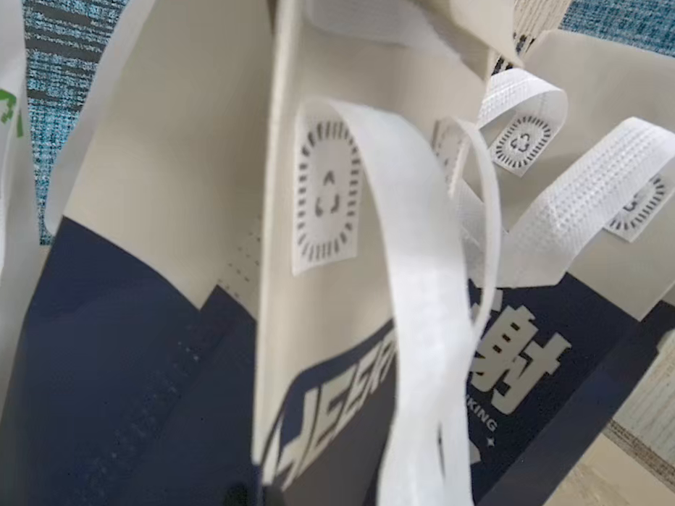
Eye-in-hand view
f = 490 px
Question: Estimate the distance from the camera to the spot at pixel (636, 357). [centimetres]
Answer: approximately 25.8cm

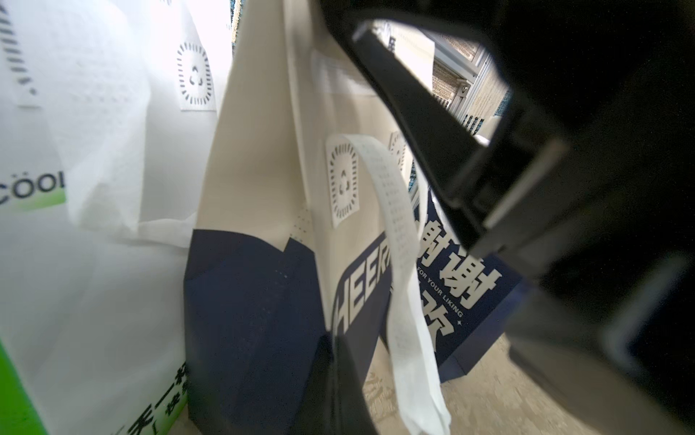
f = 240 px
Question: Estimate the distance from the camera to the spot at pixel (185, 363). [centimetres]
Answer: approximately 15.6cm

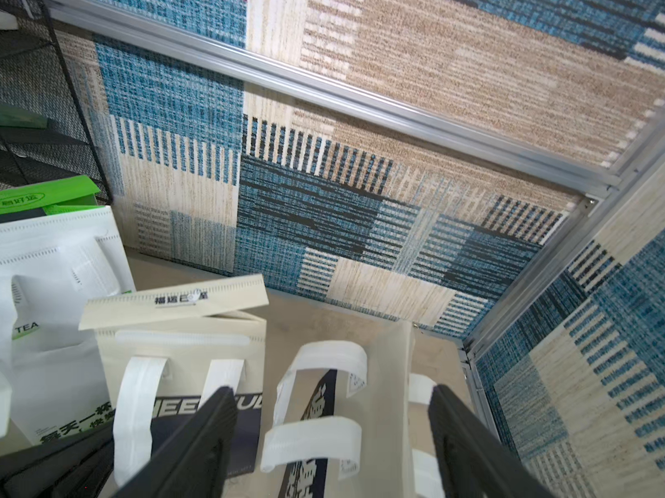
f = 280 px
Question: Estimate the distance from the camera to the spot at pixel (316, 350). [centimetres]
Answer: approximately 24.7cm

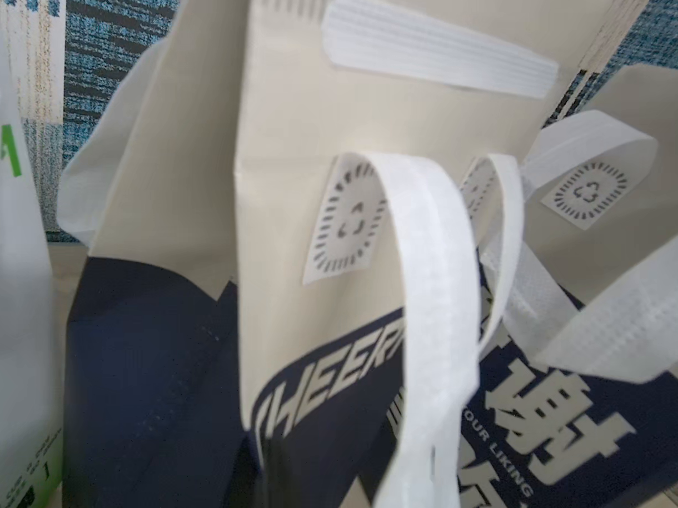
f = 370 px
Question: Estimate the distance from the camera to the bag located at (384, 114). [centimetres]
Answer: approximately 7.3cm

